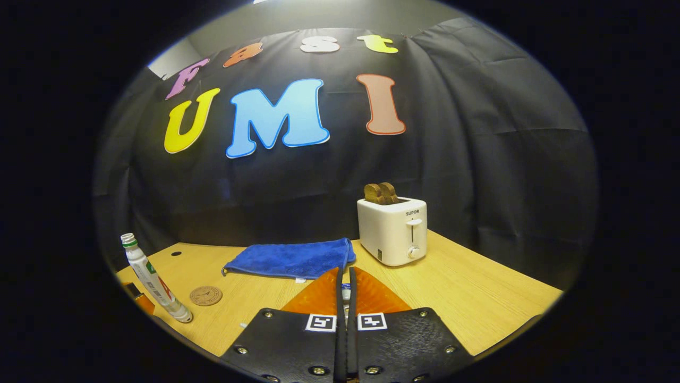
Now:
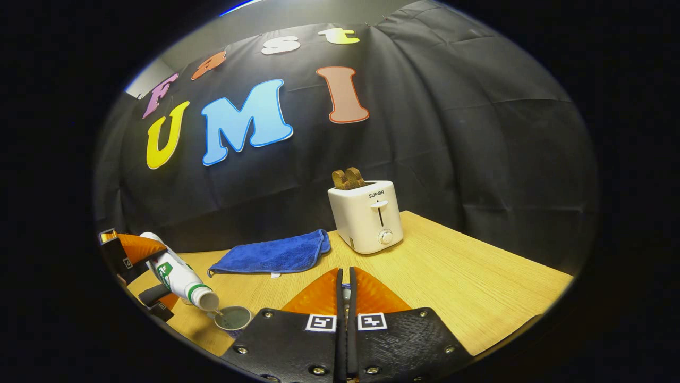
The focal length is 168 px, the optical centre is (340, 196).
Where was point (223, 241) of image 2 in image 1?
[238, 238]
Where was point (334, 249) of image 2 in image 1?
[358, 258]
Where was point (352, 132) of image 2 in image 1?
[386, 144]
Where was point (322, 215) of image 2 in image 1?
[346, 224]
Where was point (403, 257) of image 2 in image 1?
[427, 271]
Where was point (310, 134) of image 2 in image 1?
[345, 141]
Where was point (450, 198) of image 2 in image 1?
[467, 219]
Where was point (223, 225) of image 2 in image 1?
[241, 221]
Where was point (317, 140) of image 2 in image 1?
[351, 148]
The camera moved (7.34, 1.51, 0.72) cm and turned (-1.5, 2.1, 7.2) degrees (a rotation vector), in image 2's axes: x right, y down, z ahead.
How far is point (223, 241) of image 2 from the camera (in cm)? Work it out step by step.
Same point in image 1: (238, 238)
Lens distortion: too large to triangulate
Depth by eye ≈ 52.8 cm
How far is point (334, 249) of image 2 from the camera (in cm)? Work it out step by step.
Same point in image 1: (358, 258)
Lens distortion: too large to triangulate
Depth by eye ≈ 43.1 cm
